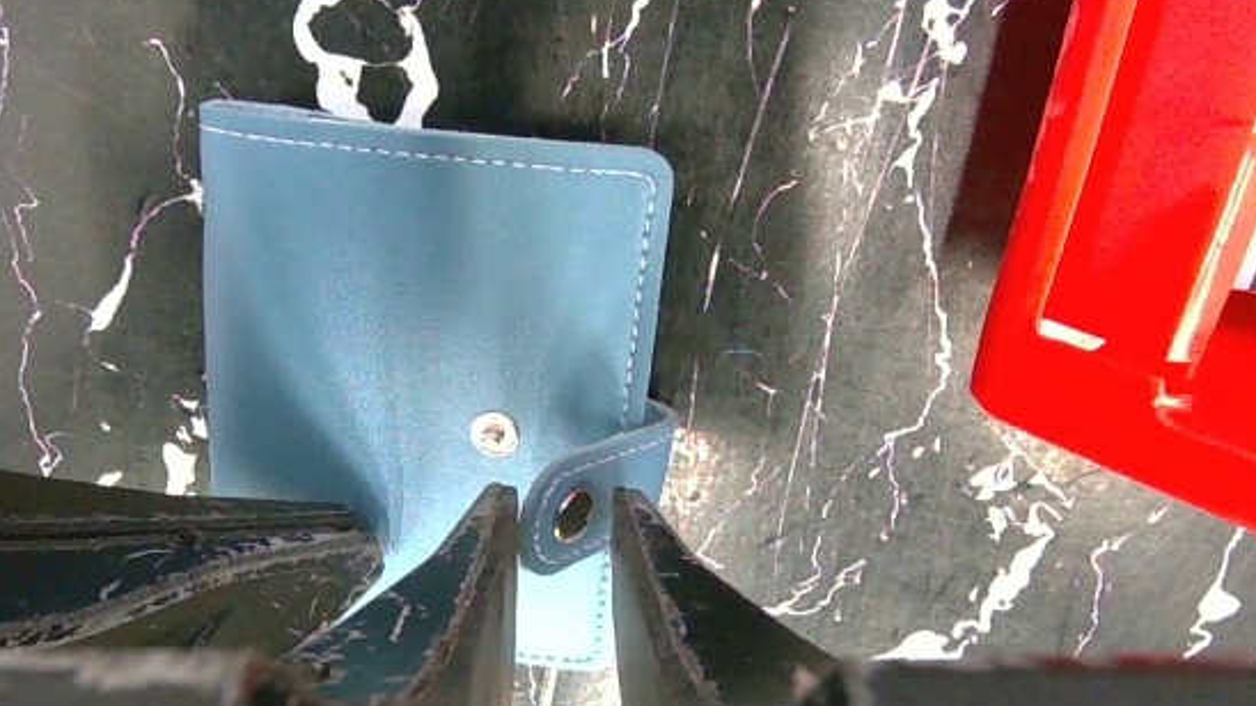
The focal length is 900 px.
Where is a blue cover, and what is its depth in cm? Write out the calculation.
Pixel: (413, 285)
Endpoints: (210, 362), (672, 416)
Size in pixels = sqrt((672 - 210)**2 + (416 - 362)**2) = 465 px
Physical size ~ 8.4 cm
Distance = focal length * physical size / size in pixels = 900 * 8.4 / 465 = 16.3 cm
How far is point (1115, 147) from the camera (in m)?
0.11
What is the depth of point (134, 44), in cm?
15.8
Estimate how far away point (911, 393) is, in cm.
16.6
